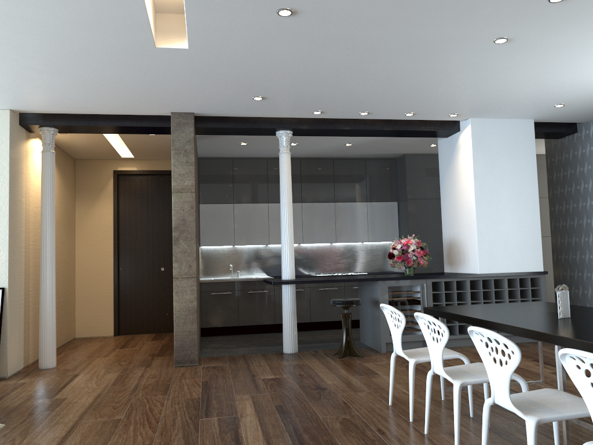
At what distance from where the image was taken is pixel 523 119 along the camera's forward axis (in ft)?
22.8

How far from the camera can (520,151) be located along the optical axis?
22.7 ft

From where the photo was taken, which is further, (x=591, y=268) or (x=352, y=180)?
(x=352, y=180)

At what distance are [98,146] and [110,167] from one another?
1000mm

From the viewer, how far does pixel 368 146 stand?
842 centimetres

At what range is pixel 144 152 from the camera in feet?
27.3

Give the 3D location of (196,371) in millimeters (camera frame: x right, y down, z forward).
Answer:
(-1112, 1644, 5683)

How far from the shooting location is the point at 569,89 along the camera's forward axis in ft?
18.8

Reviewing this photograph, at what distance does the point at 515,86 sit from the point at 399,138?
2.44 m

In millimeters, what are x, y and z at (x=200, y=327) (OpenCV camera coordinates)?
(-1483, 1608, 7898)

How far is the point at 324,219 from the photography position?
913 centimetres

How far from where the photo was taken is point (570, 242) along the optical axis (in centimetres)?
759

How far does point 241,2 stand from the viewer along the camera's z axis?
3572 millimetres

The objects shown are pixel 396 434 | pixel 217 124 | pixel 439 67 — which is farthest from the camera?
pixel 217 124

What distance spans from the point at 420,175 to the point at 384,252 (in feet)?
5.28

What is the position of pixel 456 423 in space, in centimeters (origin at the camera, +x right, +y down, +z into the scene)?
(95, 119, 305)

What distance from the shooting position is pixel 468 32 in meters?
4.18

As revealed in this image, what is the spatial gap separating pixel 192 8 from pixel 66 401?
3.50 meters

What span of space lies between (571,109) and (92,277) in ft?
25.0

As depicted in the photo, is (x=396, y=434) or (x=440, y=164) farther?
(x=440, y=164)

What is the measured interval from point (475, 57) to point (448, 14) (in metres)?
1.01

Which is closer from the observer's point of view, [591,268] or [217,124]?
[217,124]

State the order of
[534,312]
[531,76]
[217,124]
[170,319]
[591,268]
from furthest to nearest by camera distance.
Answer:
[170,319], [591,268], [217,124], [531,76], [534,312]
